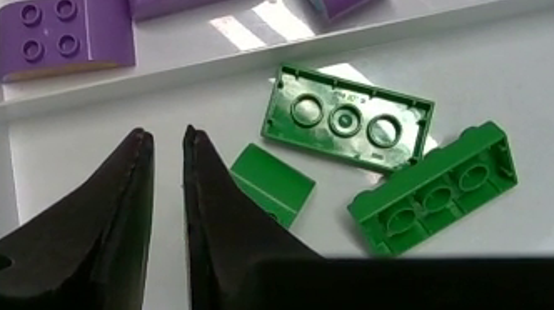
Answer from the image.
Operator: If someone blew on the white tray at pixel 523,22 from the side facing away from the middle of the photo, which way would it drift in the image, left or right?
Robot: left
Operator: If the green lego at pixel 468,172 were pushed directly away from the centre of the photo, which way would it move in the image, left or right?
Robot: right
